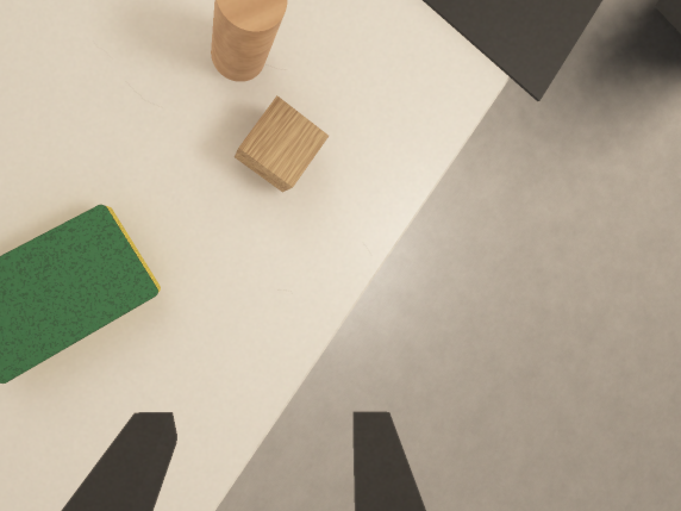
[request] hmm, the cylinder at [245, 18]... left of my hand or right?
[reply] left
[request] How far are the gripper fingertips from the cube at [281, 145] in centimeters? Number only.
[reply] 20.7
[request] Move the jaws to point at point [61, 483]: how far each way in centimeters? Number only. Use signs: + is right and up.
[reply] [-14.4, -17.7]
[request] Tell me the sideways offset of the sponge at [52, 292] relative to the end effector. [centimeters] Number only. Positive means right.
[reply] -13.6
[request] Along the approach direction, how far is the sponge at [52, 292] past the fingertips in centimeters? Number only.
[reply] 15.3
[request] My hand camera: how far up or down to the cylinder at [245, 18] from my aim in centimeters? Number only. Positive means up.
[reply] +6.3
